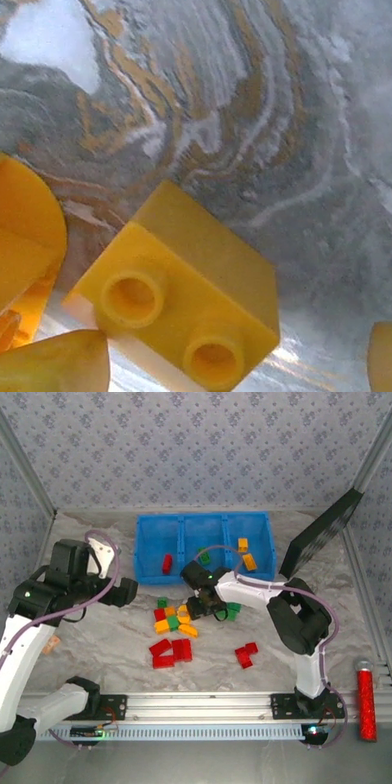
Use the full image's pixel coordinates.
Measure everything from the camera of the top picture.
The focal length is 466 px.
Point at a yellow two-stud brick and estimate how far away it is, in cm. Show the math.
Location: (175, 289)
Edge pixels: (113, 240), (261, 361)
Span in pixels = sqrt((261 - 113)**2 + (361 - 240)**2) = 191 px
Actual span ~ 3.2 cm
Depth = focal length * actual span / span in pixels = 466 * 3.2 / 191 = 7.8 cm
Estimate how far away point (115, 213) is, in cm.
10.2
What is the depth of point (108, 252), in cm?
7.7
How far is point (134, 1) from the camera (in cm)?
9.2
